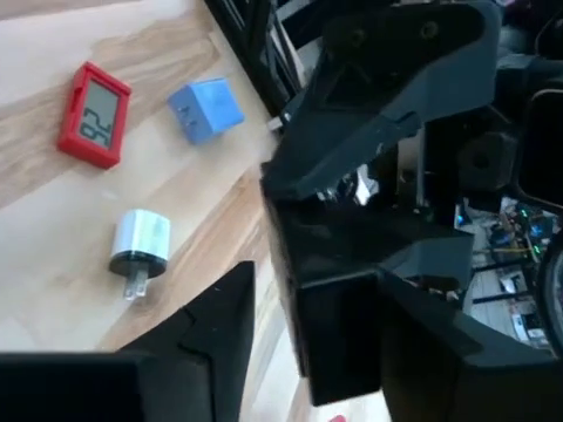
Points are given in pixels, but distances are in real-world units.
distance the point at 126,89 to the point at 287,55: 32.1 cm
farther object (the point at 521,80 | the point at 215,339): the point at 521,80
distant one of the point at 54,337, the point at 126,89: the point at 126,89
depth at the point at 413,356: 7.3 cm
